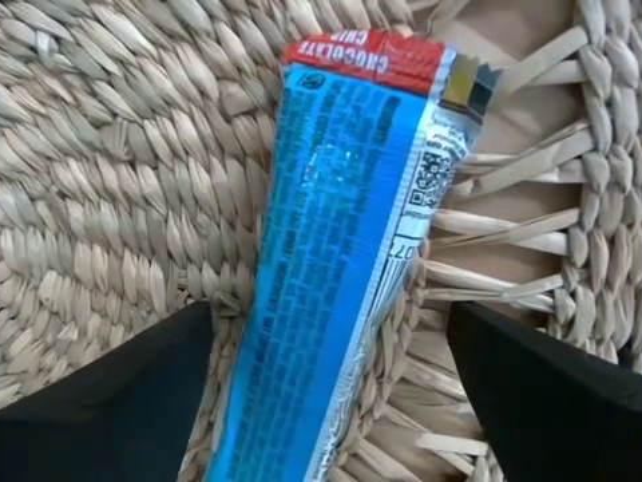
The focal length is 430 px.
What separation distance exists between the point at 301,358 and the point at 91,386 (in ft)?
0.135

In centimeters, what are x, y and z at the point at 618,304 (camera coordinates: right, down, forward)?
(6.8, 1.5, 10.3)

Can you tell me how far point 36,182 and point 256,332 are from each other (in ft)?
0.217

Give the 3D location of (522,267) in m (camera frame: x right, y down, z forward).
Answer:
(0.046, 0.006, 0.102)

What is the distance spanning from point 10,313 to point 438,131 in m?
0.119

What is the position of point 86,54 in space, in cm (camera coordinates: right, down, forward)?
(-5.2, -4.1, 9.2)

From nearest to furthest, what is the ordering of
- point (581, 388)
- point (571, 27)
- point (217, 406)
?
point (581, 388)
point (571, 27)
point (217, 406)

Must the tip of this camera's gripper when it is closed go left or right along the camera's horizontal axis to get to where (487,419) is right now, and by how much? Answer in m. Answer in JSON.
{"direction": "right", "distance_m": 0.031}

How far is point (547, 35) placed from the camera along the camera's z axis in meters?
0.088

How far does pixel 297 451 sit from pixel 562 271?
7.2 cm

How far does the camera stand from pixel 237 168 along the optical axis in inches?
3.87

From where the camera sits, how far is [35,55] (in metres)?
0.093

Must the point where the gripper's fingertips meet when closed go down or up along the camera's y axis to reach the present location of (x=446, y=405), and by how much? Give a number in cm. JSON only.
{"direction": "down", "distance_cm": 2.3}

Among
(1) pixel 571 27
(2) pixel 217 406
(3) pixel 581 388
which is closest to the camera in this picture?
(3) pixel 581 388

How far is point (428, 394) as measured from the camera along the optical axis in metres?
0.114

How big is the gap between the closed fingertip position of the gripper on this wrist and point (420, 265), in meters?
0.025

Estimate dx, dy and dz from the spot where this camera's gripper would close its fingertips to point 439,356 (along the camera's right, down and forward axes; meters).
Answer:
(0.026, 0.010, 0.001)

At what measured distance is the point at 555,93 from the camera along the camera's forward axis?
0.297 ft

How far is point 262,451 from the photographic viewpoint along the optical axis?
0.325 feet

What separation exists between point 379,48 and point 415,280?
2.05 inches

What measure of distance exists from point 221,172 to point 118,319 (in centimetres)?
5.0

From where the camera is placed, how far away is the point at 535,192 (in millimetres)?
97

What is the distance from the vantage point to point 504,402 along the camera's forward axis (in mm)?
86

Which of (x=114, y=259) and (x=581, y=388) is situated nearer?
(x=581, y=388)

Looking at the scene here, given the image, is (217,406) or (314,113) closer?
(314,113)

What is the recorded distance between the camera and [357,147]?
0.080m
